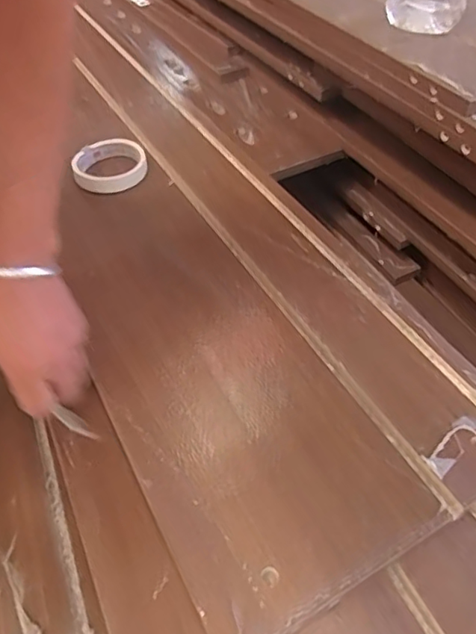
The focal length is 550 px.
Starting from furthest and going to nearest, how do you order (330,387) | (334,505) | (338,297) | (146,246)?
(146,246) → (338,297) → (330,387) → (334,505)

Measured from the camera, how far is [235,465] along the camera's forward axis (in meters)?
0.444

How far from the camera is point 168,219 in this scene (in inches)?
25.12

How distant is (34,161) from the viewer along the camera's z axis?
40.0 centimetres

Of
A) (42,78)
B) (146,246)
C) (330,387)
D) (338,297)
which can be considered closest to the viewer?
(42,78)

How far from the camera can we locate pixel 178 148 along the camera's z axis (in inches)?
28.89

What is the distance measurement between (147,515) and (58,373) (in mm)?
130

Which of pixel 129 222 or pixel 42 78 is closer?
pixel 42 78

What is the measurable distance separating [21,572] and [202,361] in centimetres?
26.7

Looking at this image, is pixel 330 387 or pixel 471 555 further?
pixel 330 387

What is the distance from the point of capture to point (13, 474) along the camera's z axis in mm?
594

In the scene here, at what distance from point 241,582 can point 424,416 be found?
0.198 metres

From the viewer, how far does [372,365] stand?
1.647 ft

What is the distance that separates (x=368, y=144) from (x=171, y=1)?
0.629 m

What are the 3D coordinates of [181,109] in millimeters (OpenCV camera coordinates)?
(-85, -312, 803)

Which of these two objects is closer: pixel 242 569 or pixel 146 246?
pixel 242 569

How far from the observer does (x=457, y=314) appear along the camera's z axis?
2.761ft

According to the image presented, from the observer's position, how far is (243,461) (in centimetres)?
44.7

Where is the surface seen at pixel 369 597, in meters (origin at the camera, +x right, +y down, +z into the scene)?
(0.091, 0.193, 0.393)

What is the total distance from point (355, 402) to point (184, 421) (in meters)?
0.147

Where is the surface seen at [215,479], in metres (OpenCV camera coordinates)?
(-0.017, 0.126, 0.436)

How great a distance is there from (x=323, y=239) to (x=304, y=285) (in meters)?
0.077

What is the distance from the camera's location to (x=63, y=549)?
21.53 inches
